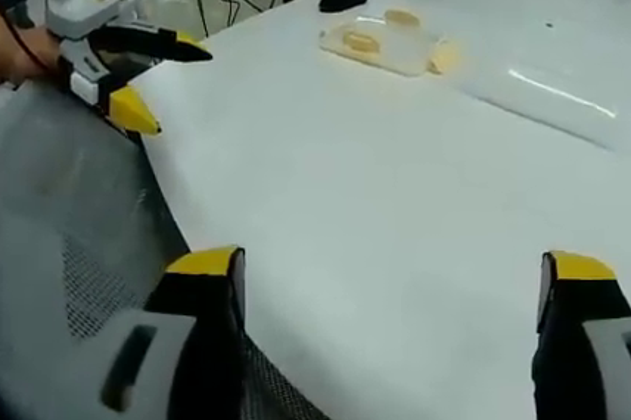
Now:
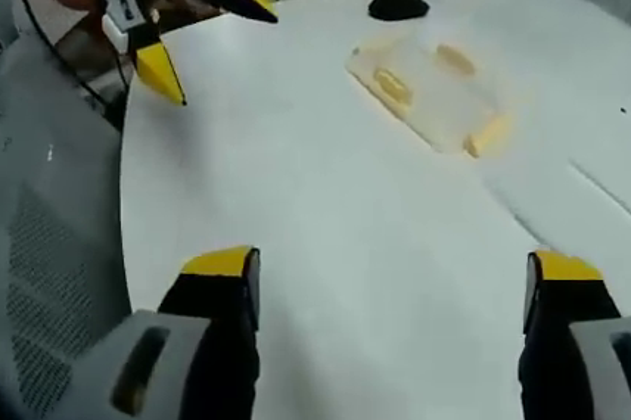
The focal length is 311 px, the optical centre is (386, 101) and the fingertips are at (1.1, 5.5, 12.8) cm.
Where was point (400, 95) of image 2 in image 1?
[368, 47]
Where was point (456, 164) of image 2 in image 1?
[425, 82]
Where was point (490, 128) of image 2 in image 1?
[444, 53]
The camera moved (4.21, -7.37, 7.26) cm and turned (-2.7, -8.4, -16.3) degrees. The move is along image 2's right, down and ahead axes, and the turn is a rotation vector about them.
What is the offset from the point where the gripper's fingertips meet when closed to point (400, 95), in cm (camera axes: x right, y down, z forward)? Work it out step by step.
Match in image 1: (368, 47)
Lens distortion: small
Without the rotation = (368, 47) rotated by (2.7, 8.4, 16.3) degrees = (431, 35)
Shift in y = 35 - 95 = -60 px
Pixels from centre = 35 - 101 = -66 px
Depth = (focal length * move down - pixels from centre * move ahead) / shift = (311 * (-7.37) - (-66) * 7.26) / (-60) = (-2292.07 - (-479.16)) / (-60) = -1812.91 / (-60) = 30.2 cm
Right of the camera = (x - centre x) * depth / focal length = (400 - 386) * 30.2 / 311 = 1.4 cm
Down from the camera = (y - centre y) * depth / focal length = (95 - 101) * 30.2 / 311 = -0.6 cm
From the fingertips = (right, down, depth) - fingertips = (1.4, -0.6, 30.2) - (1.1, 5.5, 12.8) = (0.3, -6.1, 17.4) cm
Between the fingers? no
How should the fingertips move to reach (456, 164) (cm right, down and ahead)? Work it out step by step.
Match in image 1: (425, 82)
Lens distortion: small
Without the rotation = (425, 82) rotated by (2.7, 8.4, 16.3) degrees = (478, 85)
Shift in y = 85 - 164 = -79 px
Pixels from centre = 85 - 101 = -16 px
Depth = (focal length * move down - pixels from centre * move ahead) / shift = (311 * (-7.37) - (-16) * 7.26) / (-79) = (-2292.07 - (-116.16)) / (-79) = -2175.91 / (-79) = 27.5 cm
Right of the camera ≈ 6.3 cm
Down from the camera ≈ 5.7 cm
From the fingertips = (right, down, depth) - fingertips = (6.3, 5.7, 27.5) - (1.1, 5.5, 12.8) = (5.2, 0.2, 14.7) cm
Between the fingers? no
